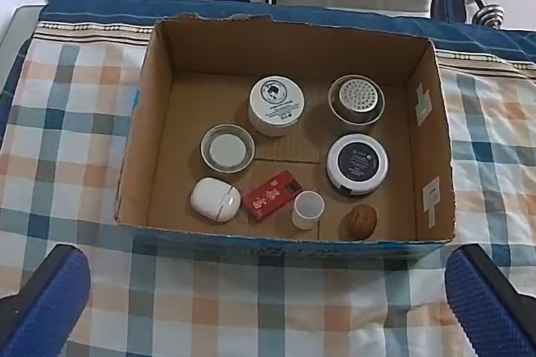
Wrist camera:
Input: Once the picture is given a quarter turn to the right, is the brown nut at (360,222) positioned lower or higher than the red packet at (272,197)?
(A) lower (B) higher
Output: A
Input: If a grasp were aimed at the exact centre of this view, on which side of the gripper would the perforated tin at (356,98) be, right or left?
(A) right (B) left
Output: A
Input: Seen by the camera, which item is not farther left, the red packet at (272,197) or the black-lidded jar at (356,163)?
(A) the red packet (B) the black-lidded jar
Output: B
